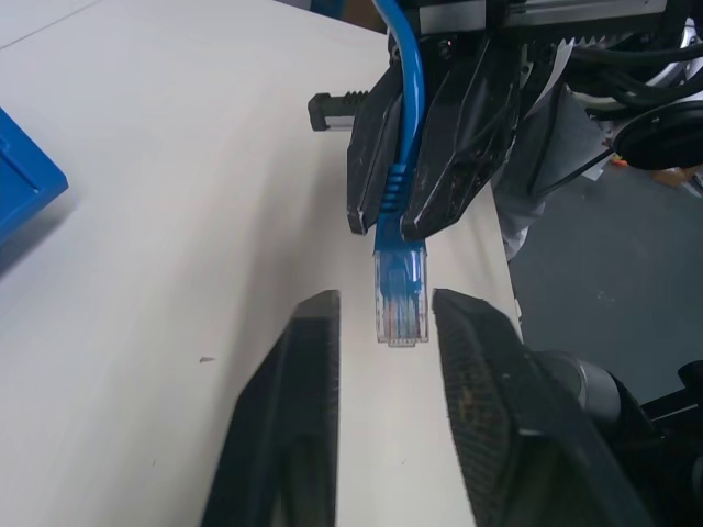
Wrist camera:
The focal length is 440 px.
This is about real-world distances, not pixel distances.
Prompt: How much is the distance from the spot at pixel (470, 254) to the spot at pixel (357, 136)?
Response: about 21.3cm

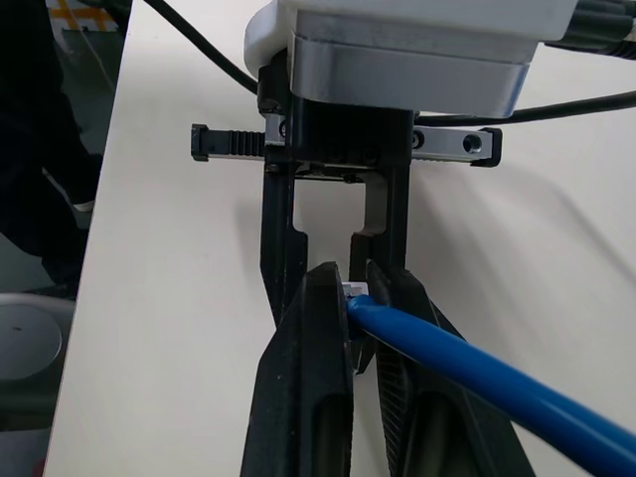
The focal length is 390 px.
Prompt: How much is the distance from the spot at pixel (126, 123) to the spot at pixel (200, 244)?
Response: about 10.3cm

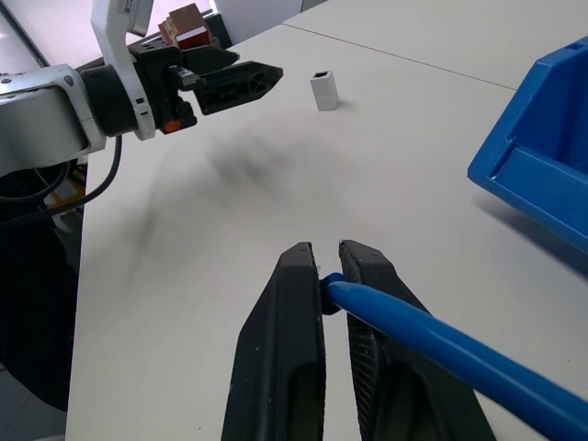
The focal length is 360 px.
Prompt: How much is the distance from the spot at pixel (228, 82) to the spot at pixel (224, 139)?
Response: about 14.1cm

